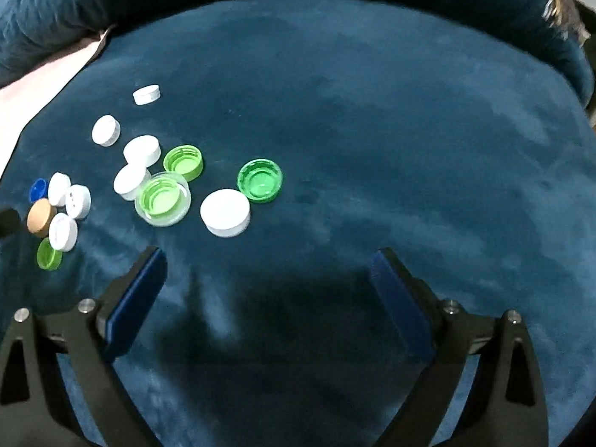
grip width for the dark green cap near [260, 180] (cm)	3.0
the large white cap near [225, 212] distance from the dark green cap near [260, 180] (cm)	3.4
